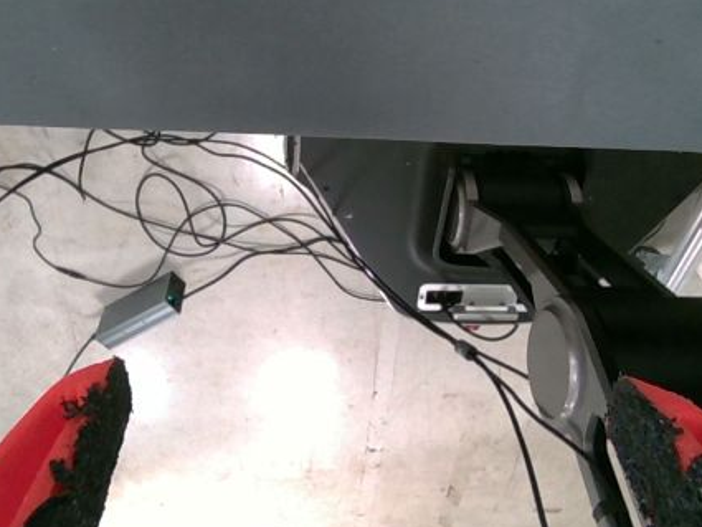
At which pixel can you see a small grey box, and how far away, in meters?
[141, 311], 1.372 meters

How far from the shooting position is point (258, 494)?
203.1 cm

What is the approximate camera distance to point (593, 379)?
20.37 inches

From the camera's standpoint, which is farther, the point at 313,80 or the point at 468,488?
the point at 468,488

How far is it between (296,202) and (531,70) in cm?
112.3

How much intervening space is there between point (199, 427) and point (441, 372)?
689mm

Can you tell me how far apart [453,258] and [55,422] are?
3.141ft

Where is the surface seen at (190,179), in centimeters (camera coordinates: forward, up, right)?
(127.2, 16.9, -32.3)

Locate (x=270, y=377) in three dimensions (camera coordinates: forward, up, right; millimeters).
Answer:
(1674, -296, -212)

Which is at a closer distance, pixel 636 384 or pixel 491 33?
pixel 636 384

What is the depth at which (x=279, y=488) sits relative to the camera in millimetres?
2016

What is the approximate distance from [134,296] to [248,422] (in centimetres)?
55.7

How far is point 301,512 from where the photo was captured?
211.0 centimetres

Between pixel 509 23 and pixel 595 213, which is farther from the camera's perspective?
pixel 595 213

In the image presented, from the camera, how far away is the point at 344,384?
171.3 cm

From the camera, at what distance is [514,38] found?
21.4cm

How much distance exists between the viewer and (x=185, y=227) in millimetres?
1343

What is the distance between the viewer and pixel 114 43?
0.201 metres
